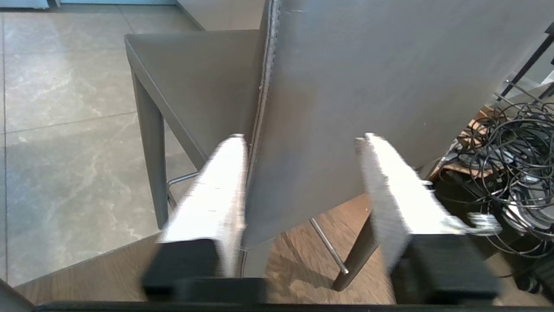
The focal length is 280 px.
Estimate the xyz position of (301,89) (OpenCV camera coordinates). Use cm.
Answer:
(1.4, -4.4, 17.5)

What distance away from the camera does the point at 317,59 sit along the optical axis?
0.165 metres

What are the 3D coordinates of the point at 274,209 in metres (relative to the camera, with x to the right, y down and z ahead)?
(-0.004, 0.044, 0.258)

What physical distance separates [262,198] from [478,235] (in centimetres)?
86.9

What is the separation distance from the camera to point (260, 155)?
198 mm

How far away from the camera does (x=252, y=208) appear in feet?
0.785

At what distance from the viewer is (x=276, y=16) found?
0.449 ft

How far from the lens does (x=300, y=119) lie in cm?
19.3

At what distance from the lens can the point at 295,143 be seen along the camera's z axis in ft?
0.686

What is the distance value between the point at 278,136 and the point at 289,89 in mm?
37

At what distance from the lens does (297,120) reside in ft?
0.632

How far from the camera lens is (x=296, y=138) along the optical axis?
0.205 m

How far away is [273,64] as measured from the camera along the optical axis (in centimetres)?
15.3

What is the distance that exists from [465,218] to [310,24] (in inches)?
36.64

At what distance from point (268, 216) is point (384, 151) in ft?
0.513

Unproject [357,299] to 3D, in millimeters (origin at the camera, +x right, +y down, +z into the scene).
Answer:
(231, 407, 818)
